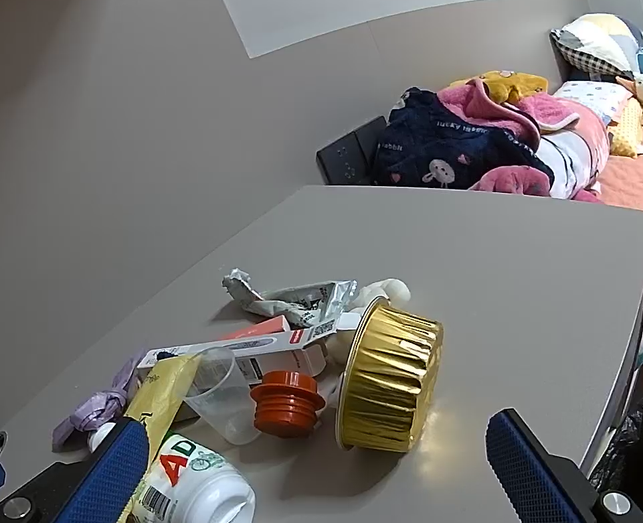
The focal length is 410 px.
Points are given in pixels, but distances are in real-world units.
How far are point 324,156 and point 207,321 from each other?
36.4cm

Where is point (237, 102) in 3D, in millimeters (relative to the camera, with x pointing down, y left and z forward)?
(-228, 117, 548)

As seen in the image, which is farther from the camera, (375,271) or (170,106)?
(170,106)

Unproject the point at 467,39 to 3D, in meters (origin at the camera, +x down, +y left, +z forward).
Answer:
(-0.580, -0.373, 0.907)

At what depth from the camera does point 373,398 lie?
170 millimetres

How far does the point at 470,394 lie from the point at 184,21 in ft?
1.799

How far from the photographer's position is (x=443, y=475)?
182 mm

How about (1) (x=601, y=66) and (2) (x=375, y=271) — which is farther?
(1) (x=601, y=66)

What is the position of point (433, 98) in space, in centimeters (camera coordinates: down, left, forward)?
(-27.5, -18.4, 63.1)

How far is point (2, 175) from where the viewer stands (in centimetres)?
35.9

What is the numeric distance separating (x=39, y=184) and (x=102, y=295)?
0.533 ft

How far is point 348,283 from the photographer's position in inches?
12.77

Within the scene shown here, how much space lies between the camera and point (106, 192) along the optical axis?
45.1 cm

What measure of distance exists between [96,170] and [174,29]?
0.215 meters

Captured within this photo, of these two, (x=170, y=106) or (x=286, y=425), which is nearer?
(x=286, y=425)

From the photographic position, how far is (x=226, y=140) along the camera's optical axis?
0.549m

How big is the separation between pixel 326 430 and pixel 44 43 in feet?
1.677

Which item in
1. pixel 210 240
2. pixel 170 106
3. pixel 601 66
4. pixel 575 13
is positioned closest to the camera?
pixel 170 106

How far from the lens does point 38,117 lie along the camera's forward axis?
0.376 meters

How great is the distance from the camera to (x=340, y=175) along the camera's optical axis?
68.1cm

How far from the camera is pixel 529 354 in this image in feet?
0.736

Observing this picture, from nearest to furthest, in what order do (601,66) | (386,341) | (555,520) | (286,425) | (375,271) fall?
(555,520) < (386,341) < (286,425) < (375,271) < (601,66)

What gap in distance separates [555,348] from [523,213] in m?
0.176
